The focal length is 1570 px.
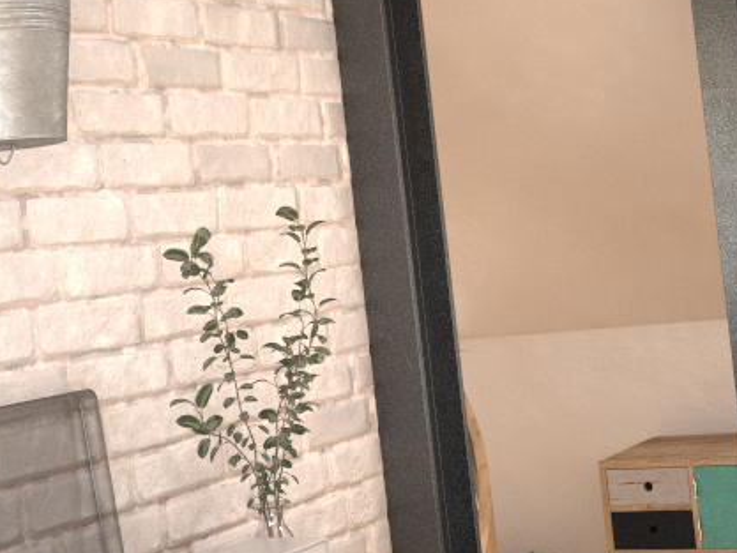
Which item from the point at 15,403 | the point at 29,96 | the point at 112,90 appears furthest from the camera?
the point at 112,90

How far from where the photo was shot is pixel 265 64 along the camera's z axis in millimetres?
2492

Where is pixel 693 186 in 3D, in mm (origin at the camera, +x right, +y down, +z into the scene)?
(1149, -317, 5453)

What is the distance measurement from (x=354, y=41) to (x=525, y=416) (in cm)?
411

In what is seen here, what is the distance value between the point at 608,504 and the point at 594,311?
864 mm

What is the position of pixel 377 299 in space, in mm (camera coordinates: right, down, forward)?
(16, 38, 2664)

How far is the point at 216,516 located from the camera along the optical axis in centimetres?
230

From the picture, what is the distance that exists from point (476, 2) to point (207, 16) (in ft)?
8.88

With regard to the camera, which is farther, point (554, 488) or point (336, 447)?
point (554, 488)

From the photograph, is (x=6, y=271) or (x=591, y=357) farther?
(x=591, y=357)

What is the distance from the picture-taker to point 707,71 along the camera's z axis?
4.29 m

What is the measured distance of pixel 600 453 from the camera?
642 cm

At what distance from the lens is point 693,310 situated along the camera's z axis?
20.0 feet

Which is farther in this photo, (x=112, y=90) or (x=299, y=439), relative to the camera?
(x=299, y=439)

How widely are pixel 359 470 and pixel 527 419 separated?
403 centimetres

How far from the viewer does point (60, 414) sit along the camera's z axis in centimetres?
204

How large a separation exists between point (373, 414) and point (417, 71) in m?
0.60

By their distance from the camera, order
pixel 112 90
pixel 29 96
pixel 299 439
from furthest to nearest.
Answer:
pixel 299 439 > pixel 112 90 > pixel 29 96

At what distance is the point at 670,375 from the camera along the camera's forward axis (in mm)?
6226

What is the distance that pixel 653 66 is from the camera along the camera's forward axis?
5.00 metres

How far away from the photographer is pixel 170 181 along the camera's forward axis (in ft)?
7.45

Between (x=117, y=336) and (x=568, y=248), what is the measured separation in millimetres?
3967

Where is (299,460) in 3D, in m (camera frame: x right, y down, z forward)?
(-0.10, 0.29, 2.48)
